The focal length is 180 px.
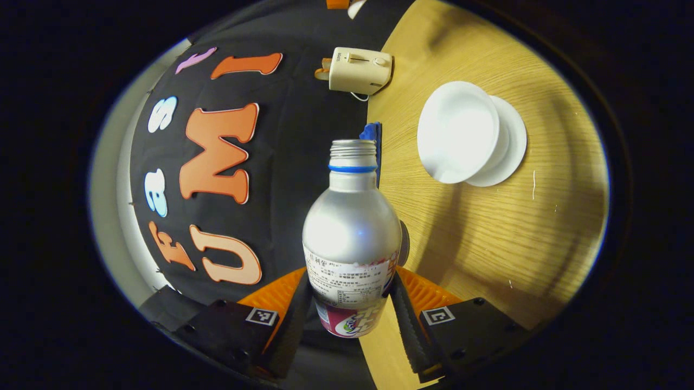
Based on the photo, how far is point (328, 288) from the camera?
0.081 m

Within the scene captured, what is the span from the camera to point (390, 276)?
0.297 feet

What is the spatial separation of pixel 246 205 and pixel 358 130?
1.355 ft

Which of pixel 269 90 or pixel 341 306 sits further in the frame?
pixel 269 90

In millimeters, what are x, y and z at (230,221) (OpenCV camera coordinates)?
(-347, 84, 423)

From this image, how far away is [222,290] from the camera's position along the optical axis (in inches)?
17.86

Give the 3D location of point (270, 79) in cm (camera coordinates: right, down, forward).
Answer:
(-23.7, -41.7, 37.8)

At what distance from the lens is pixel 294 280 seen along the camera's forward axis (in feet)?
0.337

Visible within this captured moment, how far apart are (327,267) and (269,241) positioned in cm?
45.3

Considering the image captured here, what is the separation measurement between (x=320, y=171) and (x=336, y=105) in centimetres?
23.5

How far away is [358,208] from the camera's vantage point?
0.081 m

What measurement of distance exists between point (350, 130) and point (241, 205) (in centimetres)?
40.6

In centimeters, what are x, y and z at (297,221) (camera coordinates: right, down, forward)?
(-14.0, 8.2, 47.2)

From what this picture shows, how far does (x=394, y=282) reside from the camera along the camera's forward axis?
0.106m

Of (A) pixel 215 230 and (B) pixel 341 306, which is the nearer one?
(B) pixel 341 306

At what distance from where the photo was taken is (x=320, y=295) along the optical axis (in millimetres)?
89

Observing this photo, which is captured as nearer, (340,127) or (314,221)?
(314,221)

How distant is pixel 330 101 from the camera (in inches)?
17.33

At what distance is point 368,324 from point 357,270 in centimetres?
8.0

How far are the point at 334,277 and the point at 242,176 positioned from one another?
17.93 inches

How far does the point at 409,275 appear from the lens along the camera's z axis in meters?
0.109
